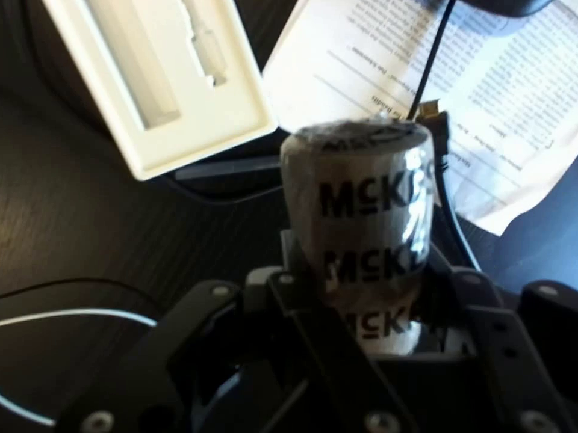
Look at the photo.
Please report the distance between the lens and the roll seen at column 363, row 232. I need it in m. Approximately 0.125 metres.
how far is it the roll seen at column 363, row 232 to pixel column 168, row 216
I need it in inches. About 7.8 inches, straight-line.
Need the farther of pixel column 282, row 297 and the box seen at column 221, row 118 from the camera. Farther: the box seen at column 221, row 118
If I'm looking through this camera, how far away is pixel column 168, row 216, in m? 0.296 metres.
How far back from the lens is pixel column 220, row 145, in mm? Looks like 259 millimetres.
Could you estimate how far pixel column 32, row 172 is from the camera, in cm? About 27.2 centimetres.
